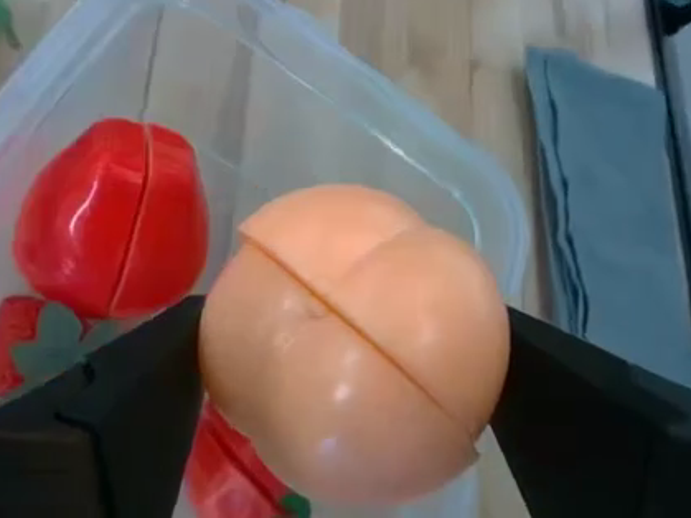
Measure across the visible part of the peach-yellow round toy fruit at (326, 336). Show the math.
Physical span ≈ 4.8 cm
Edge pixels: (210, 292), (494, 401)
Apparent span = sqrt((494 - 210)^2 + (401 - 292)^2) = 304 px
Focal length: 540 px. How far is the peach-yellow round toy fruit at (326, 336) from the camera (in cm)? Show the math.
Distance = focal length * physical span / apparent span = 540 * 4.8 / 304 = 8.5 cm
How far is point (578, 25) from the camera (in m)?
0.37
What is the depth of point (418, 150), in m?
0.20
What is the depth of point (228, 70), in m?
0.24
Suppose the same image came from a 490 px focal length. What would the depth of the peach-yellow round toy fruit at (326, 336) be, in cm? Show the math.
Distance = focal length * physical span / apparent span = 490 * 4.8 / 304 = 7.7 cm
